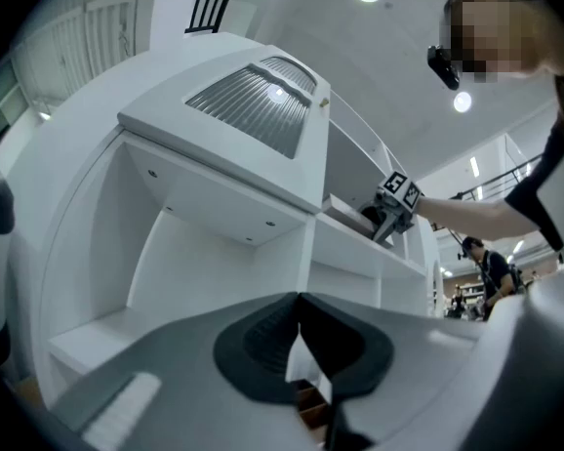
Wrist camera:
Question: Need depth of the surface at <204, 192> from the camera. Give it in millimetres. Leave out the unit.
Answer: 187

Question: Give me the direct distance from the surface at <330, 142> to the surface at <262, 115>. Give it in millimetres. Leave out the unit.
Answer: 283

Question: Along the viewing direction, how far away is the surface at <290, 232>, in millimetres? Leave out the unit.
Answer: 237

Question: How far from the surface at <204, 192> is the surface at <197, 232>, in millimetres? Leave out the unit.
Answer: 192

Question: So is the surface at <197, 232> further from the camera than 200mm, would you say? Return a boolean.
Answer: True

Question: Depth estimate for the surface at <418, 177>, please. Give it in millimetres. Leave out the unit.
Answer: 3978

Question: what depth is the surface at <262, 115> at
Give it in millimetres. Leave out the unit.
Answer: 209

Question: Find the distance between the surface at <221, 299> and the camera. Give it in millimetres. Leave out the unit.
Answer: 325

